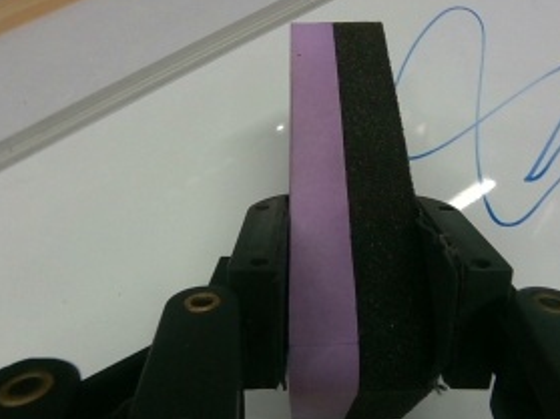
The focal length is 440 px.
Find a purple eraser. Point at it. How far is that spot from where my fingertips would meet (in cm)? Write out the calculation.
Where the fingertips would meet: at (346, 247), depth ≈ 11.4 cm
Purple eraser: at (322, 289), depth ≈ 8.2 cm
Forward = object depth - fingertip depth = 8.2 - 11.4 = -3.2 cm
Right of the fingertips ≈ -0.7 cm
Down from the fingertips ≈ 0.6 cm
Distance = sqrt(forward^2 + right^2 + down^2) = sqrt((-3.2)^2 + (-0.7)^2 + 0.6^2) = 3.3 cm
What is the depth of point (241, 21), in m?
0.219
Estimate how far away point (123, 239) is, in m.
0.161
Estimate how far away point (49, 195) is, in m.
0.176
